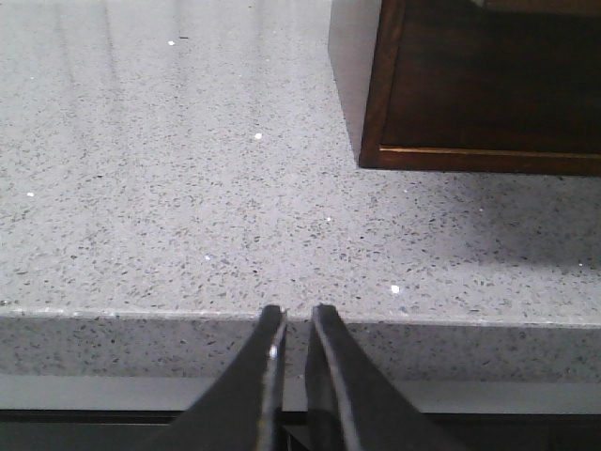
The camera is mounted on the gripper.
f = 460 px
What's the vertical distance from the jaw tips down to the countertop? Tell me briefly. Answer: The tips are 1.8 in up.
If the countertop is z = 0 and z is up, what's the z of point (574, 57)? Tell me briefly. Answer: Its height is 2.8 in.
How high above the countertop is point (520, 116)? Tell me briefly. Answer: It's 1.5 in up.
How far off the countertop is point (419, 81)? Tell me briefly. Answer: It's 2.2 in up.
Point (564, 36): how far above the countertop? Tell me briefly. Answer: It's 3.2 in up.
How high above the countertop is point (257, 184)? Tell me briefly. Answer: It's 0.0 in up.
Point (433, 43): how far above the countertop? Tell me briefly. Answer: It's 3.0 in up.
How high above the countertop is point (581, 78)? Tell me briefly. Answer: Its height is 2.4 in.
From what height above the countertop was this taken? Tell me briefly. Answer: The camera is at 5.5 in.
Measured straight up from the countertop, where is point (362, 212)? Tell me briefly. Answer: It's 0.0 in up.
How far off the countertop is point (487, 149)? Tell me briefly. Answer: It's 0.7 in up.
